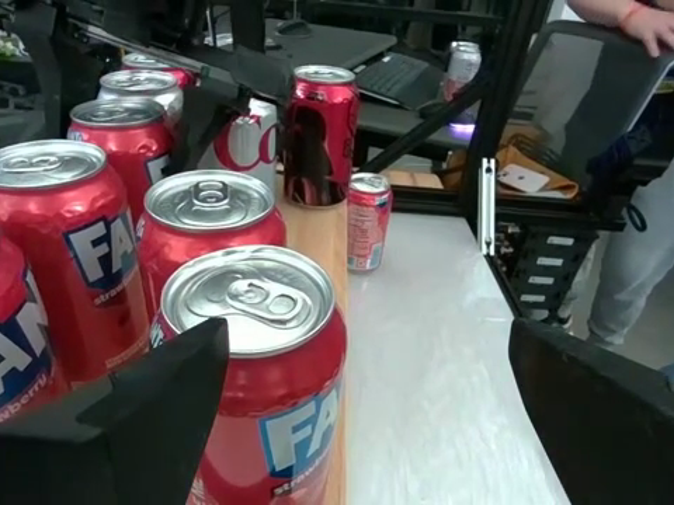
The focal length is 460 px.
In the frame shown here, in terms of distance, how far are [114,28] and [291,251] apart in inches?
7.72

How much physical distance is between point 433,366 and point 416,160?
54.2cm

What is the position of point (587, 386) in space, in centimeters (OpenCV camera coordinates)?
(4.3, 2.3, 7.8)

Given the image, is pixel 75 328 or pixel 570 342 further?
pixel 75 328

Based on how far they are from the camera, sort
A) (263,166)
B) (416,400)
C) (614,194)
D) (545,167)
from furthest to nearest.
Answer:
(545,167) > (614,194) > (416,400) > (263,166)

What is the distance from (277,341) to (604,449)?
0.267 ft

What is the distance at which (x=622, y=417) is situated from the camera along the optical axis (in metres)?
0.071

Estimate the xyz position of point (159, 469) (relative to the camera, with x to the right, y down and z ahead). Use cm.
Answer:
(-2.9, 3.6, 7.3)

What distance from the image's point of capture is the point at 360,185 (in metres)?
0.570

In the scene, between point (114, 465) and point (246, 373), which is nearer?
point (114, 465)

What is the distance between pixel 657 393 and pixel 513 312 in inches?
21.82

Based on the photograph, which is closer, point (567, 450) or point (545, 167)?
point (567, 450)

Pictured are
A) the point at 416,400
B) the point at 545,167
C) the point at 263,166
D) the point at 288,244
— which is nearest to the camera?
the point at 263,166

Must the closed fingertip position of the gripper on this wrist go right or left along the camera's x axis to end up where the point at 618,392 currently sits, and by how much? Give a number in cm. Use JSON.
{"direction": "right", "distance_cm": 3.7}

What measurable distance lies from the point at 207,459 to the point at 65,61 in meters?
0.239

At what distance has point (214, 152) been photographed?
33.2 cm

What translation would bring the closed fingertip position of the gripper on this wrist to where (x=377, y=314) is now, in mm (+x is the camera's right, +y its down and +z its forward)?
(41, 56, 446)

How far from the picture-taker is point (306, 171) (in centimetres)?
41.8

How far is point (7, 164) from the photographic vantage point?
0.200 meters

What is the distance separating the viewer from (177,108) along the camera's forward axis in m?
0.324

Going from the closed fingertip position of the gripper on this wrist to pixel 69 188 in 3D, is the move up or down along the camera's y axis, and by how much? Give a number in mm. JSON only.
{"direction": "up", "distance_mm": 48}

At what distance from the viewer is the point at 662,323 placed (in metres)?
2.125

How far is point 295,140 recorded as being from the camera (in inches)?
15.94

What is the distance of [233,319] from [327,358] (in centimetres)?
3.1

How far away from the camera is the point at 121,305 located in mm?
238

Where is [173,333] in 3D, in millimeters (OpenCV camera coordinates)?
(-47, 23, 129)

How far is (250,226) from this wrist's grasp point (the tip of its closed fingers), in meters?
0.088
